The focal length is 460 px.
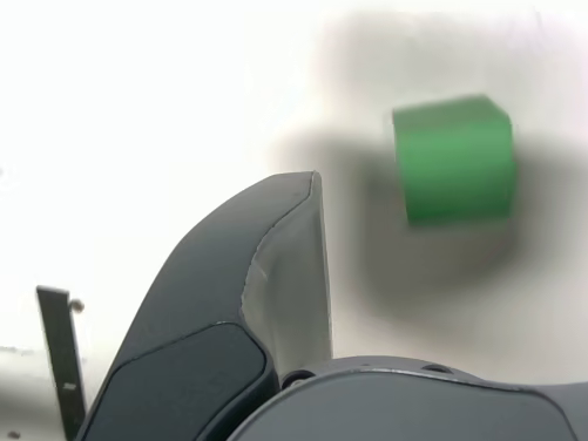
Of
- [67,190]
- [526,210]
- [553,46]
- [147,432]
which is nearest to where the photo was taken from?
[147,432]

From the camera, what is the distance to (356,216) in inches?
8.85

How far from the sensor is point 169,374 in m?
0.07

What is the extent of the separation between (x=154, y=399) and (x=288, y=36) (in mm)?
162

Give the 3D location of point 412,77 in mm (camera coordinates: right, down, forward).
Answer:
(50, -60, 191)

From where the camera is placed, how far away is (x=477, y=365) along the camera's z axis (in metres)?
0.26

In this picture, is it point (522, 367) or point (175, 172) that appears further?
point (522, 367)

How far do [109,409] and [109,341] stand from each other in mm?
243

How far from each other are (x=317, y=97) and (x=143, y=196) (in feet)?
0.34

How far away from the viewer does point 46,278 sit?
0.27 meters

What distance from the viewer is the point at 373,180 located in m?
0.21

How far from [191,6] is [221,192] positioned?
8.5cm

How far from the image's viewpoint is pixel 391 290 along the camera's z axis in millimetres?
242

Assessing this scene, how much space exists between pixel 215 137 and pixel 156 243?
2.77 inches

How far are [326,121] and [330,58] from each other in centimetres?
2.7

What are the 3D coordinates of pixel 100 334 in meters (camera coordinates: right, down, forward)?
(-0.118, 0.070, 0.286)

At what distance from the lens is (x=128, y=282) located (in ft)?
0.86

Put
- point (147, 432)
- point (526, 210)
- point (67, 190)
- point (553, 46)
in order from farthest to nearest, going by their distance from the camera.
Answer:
point (67, 190) → point (526, 210) → point (553, 46) → point (147, 432)

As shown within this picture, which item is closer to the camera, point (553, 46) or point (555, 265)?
point (553, 46)

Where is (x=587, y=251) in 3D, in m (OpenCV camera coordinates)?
(0.144, 0.015, 0.216)

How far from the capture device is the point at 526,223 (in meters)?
0.21

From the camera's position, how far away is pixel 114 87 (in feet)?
0.69
